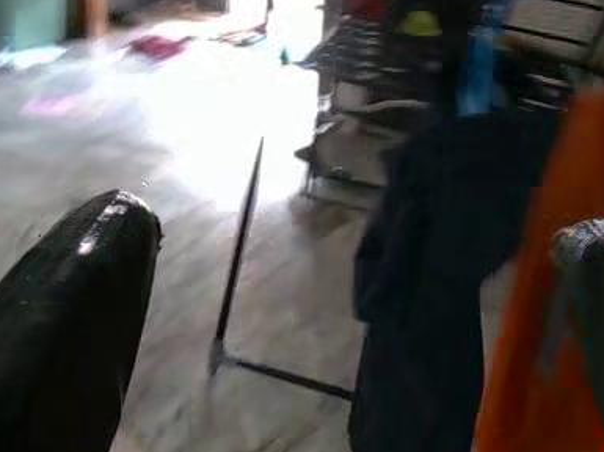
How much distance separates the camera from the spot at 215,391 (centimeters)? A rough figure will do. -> 110 cm
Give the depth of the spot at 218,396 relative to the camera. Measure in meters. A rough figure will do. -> 1.10 m
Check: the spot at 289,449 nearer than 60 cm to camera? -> nope
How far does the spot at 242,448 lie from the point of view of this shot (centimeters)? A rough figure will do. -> 102 cm
